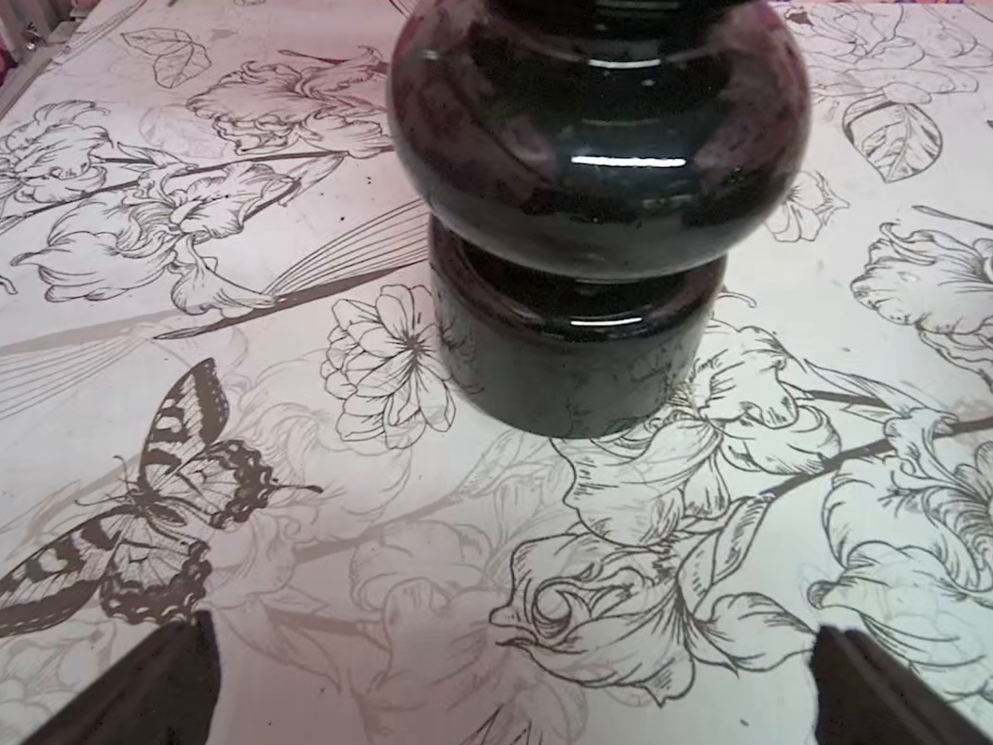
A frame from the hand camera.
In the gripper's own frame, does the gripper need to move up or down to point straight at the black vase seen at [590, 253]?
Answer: up
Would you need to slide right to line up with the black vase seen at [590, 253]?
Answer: yep
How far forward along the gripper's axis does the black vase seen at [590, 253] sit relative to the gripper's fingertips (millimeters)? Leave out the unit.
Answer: 56
